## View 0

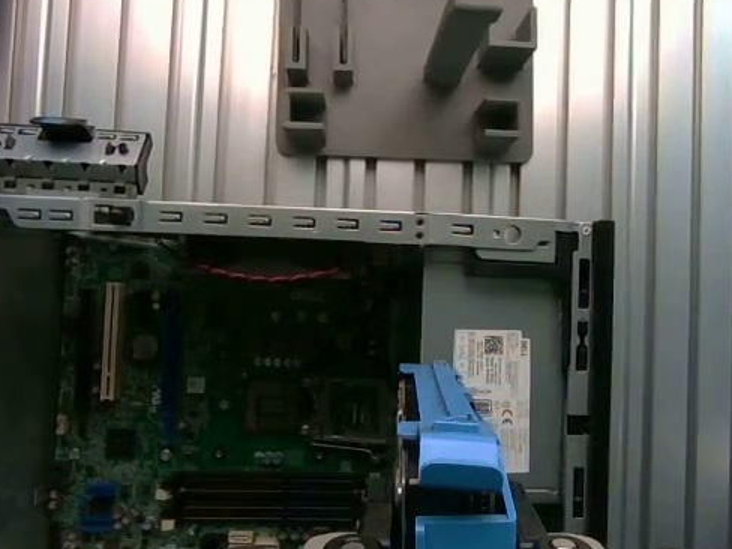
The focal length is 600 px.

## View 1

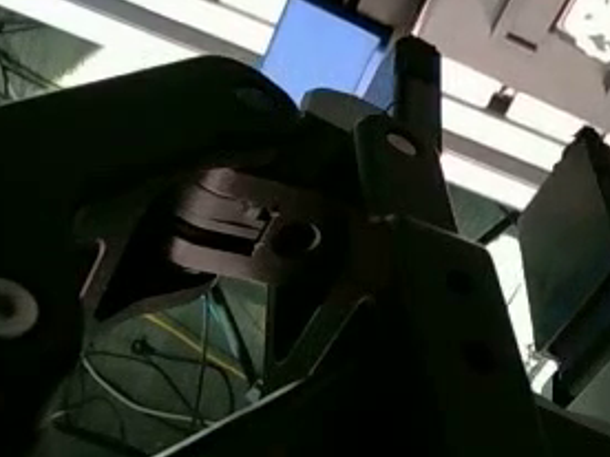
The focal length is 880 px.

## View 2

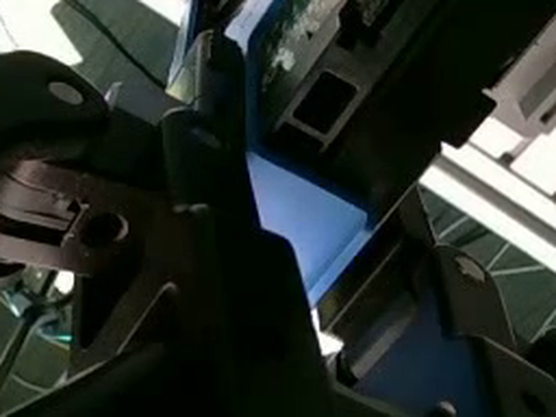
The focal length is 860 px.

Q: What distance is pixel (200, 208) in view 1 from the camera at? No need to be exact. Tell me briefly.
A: Pixel (200, 208) in view 1 sits about 111 mm away.
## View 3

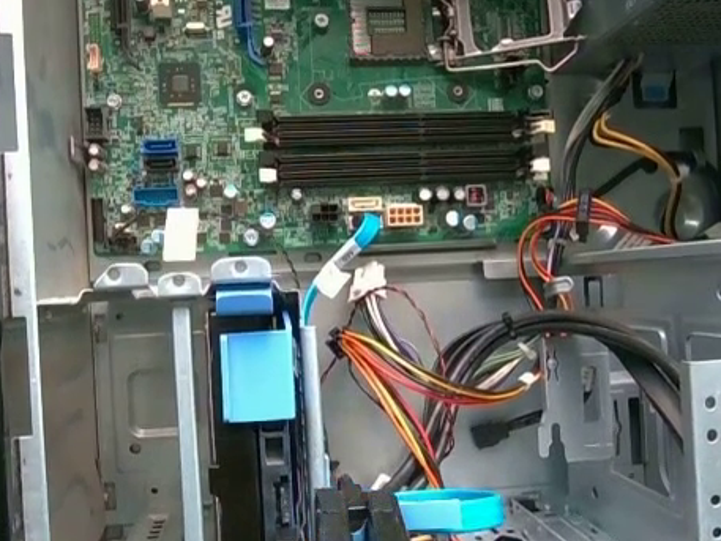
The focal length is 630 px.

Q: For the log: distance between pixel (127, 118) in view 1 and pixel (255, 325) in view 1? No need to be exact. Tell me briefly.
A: Estimated: 1473 mm.
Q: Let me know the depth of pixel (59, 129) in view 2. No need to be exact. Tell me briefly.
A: I'd say 102 mm.
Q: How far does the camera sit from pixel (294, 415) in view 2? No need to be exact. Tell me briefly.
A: That's 80 mm.
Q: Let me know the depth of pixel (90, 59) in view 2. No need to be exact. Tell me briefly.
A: It's about 1389 mm away.
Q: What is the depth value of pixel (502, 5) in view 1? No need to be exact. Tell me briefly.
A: About 305 mm.
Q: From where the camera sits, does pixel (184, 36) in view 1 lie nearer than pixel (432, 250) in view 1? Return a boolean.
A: false
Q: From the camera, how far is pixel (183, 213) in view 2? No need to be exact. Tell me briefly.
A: The camera is 100 mm from pixel (183, 213) in view 2.
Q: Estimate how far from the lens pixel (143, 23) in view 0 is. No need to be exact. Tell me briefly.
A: Somewhere near 484 mm.
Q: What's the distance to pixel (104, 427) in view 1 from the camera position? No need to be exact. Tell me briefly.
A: 1770 mm.
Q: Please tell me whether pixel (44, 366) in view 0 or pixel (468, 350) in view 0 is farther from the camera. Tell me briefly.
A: Pixel (44, 366) in view 0 is farther.
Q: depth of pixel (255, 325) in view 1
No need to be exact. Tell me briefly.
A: Depth: 1559 mm.
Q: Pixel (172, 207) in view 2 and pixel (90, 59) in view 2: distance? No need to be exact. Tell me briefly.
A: Looks like 1341 mm.
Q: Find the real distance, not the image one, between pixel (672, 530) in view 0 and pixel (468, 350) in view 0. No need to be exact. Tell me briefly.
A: The distance is about 310 mm.
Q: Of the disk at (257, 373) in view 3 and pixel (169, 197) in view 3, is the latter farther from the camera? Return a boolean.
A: true
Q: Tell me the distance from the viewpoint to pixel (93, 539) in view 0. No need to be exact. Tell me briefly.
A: Roughly 447 mm.
